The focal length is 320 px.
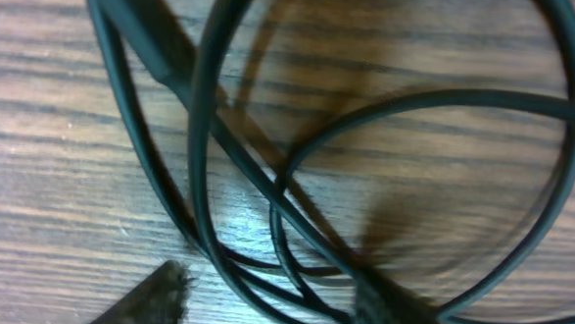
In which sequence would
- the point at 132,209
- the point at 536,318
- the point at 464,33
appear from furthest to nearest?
the point at 536,318 > the point at 132,209 > the point at 464,33

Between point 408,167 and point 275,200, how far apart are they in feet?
0.125

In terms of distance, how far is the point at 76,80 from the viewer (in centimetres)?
7.8

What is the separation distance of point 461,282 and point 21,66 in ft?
0.478

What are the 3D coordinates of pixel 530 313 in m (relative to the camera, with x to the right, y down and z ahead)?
(0.087, 0.055, 0.117)

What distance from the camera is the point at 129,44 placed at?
0.074 metres

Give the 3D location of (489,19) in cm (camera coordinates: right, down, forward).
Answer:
(4.4, -3.1, 7.1)

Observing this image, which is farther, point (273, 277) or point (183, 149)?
point (273, 277)

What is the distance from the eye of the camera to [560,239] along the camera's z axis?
0.330 feet

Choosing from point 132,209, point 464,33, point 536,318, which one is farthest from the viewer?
point 536,318

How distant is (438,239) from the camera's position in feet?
0.331

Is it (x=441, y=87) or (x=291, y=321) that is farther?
(x=291, y=321)

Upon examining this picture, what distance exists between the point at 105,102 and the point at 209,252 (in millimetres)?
54

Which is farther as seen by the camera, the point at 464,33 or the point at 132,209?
the point at 132,209

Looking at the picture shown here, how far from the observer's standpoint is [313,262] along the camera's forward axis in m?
0.106

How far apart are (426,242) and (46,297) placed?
0.140 meters

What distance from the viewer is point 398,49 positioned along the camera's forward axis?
0.074 meters

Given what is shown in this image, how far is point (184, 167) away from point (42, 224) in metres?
0.055

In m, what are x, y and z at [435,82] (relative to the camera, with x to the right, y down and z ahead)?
(0.036, -0.019, 0.078)

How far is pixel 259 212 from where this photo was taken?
0.316 ft

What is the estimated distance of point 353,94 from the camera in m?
0.079

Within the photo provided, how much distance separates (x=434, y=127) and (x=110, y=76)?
0.083 metres

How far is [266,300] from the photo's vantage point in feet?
0.376
